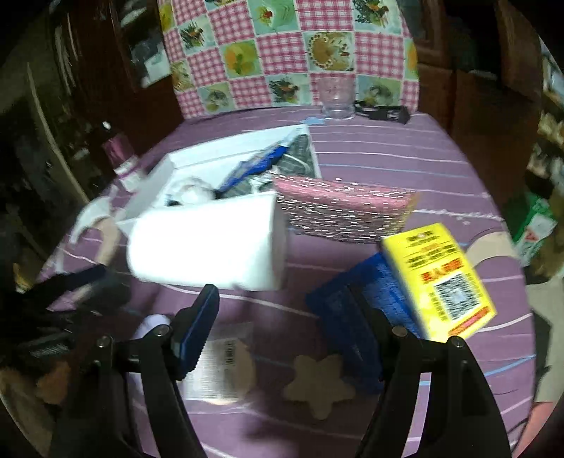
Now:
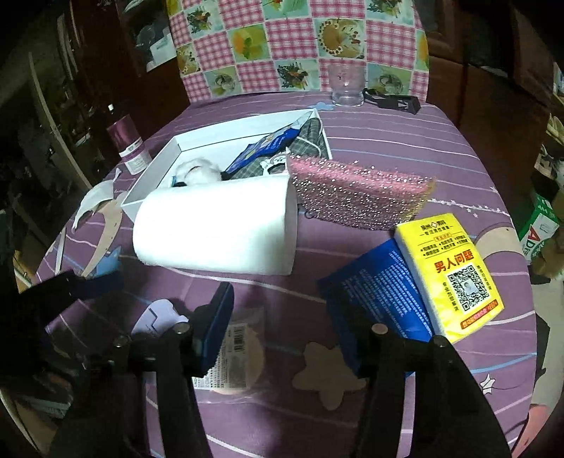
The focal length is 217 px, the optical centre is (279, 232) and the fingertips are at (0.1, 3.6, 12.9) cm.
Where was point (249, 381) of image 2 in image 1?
[240, 392]
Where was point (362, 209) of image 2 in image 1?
[347, 224]
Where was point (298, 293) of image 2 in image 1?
[286, 308]
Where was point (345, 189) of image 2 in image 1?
[329, 206]
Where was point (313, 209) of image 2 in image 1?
[300, 225]
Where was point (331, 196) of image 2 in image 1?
[316, 213]
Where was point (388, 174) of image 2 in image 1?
[370, 189]
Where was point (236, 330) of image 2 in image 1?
[228, 344]
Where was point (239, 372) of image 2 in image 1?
[231, 384]
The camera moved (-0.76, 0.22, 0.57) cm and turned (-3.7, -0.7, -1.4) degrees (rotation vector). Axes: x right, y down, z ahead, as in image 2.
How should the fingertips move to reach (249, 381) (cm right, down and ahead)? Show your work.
Same point in image 1: (240, 392)
Lens distortion: too large to triangulate
Estimated depth ≈ 11.3 cm
Right of the camera ≈ -1.9 cm
Down from the camera ≈ 9.5 cm
From the fingertips = (right, down, depth) − fingertips = (-1.9, 9.5, 11.3) − (0.1, 3.6, 12.9) = (-2.0, 5.9, -1.6) cm
Between the fingers? no
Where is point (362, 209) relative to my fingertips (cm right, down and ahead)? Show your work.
Same point in image 1: (347, 224)
Lens distortion: too large to triangulate
Estimated depth ≈ 15.2 cm
Right of the camera ≈ 6.2 cm
Down from the camera ≈ -1.7 cm
From the fingertips = (right, down, depth) − fingertips = (6.2, -1.7, 15.2) − (0.1, 3.6, 12.9) = (6.1, -5.3, 2.3) cm
Between the fingers? no
